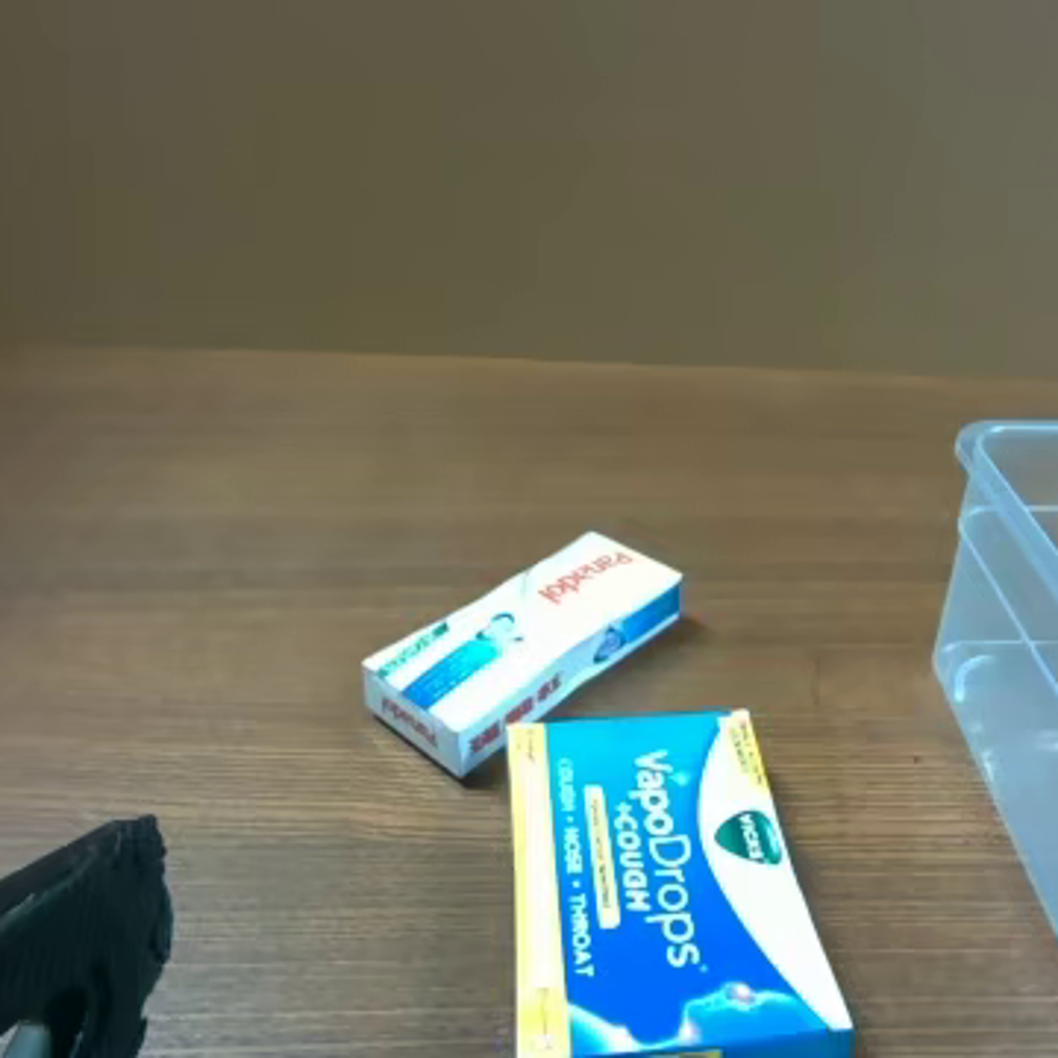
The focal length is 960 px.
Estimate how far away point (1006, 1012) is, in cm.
26.1
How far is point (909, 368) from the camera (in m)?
0.62
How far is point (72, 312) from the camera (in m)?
0.60
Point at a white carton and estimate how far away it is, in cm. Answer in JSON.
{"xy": [471, 677], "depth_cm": 32.3}
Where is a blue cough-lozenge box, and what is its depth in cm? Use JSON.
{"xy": [668, 944], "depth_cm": 24.1}
